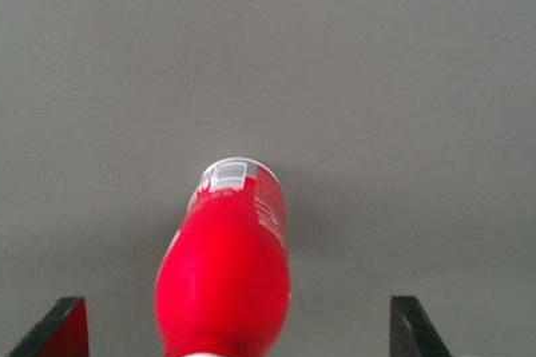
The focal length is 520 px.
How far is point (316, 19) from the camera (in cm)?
28.5
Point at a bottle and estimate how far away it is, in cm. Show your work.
Location: (222, 288)
Endpoints: (156, 300), (286, 311)
Size in the image = √((286 - 156)² + (311 - 300)²) = 130 px
Actual size ≈ 4.5 cm
Distance from the camera = focal length × actual size / size in the image = 520 × 4.5 / 130 = 18.0 cm
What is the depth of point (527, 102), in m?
0.30
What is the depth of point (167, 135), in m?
0.30
